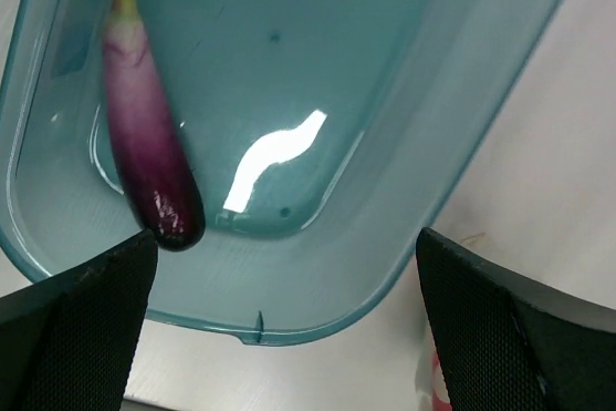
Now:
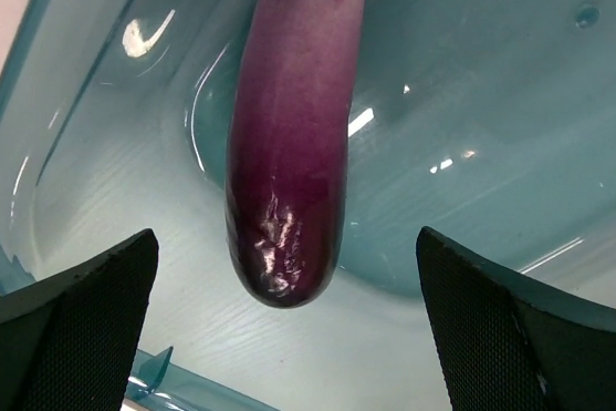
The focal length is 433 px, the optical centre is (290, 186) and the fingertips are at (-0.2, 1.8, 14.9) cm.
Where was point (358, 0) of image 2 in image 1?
[149, 63]
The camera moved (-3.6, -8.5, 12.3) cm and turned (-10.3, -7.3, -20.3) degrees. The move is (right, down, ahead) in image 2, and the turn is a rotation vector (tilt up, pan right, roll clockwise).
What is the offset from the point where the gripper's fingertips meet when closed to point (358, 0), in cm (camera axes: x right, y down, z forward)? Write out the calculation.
Match in image 1: (149, 63)
Lens distortion: small
Without the rotation = (149, 63) rotated by (10.3, 7.3, 20.3) degrees = (266, -56)
Shift in x = 266 - 358 = -92 px
Pixels from centre = 266 - 290 = -24 px
Depth = (focal length * move right - pixels from centre * move ahead) / shift = (433 * (-3.6) - (-24) * 12.3) / (-92) = (-1558.8 - (-295.2)) / (-92) = -1263.6 / (-92) = 13.7 cm
Right of the camera = (x - centre x) * depth / focal length = (358 - 290) * 13.7 / 433 = 2.2 cm
Down from the camera = (y - centre y) * depth / focal length = (0 - 186) * 13.7 / 433 = -5.9 cm
From the fingertips = (right, down, depth) - fingertips = (2.2, -5.9, 13.7) - (-0.2, 1.8, 14.9) = (2.4, -7.7, -1.2) cm
Between the fingers? no
